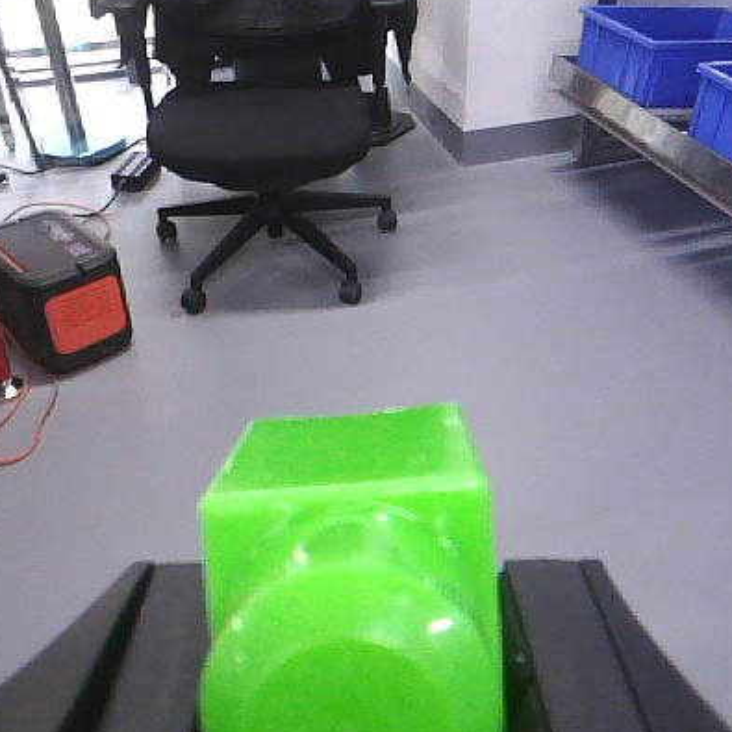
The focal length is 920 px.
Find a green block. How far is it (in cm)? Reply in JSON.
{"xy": [354, 706], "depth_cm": 8.1}
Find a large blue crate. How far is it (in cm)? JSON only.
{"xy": [645, 50], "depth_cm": 210.0}
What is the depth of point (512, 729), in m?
0.090
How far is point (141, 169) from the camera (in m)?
2.694
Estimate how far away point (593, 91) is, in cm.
229.6
